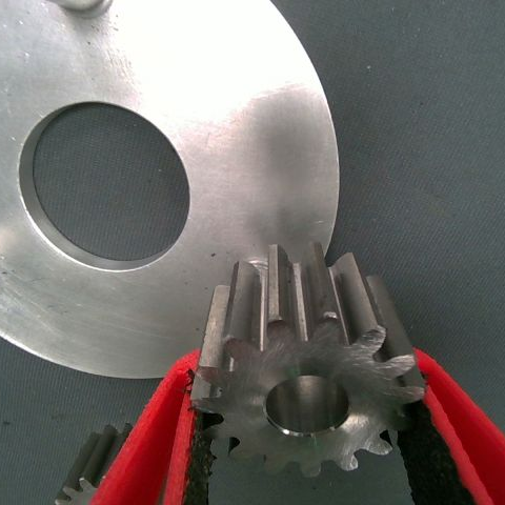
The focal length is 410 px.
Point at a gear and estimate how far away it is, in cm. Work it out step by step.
Location: (307, 372)
Opposite edges: (204, 338), (422, 385)
Apparent size = sqrt((422 - 204)**2 + (385 - 338)**2) = 223 px
Real size ~ 4.1 cm
Depth = focal length * real size / apparent size = 410 * 4.1 / 223 = 7.5 cm
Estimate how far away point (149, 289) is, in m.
0.125
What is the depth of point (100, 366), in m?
0.137
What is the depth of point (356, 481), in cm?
17.3
